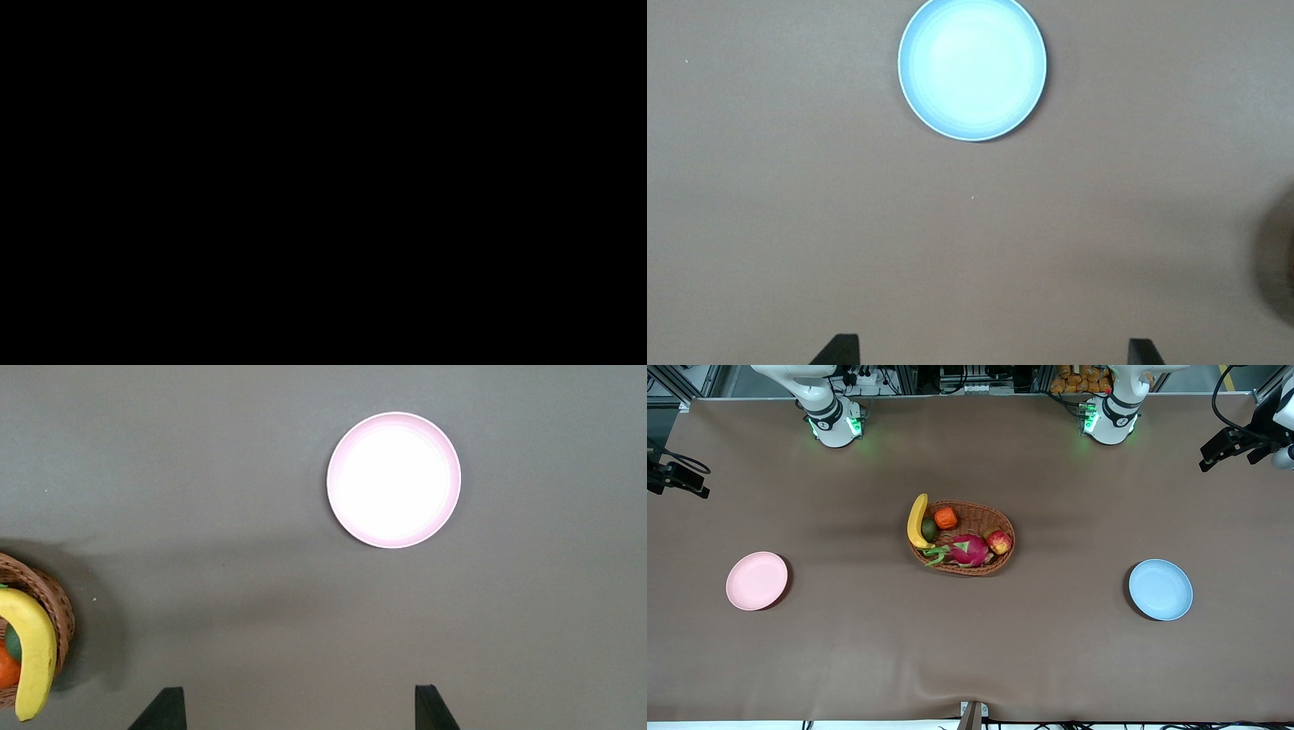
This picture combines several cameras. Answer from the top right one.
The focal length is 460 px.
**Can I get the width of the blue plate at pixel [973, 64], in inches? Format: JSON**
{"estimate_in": 7.9}

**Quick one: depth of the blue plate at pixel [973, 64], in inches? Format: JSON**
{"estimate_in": 24.4}

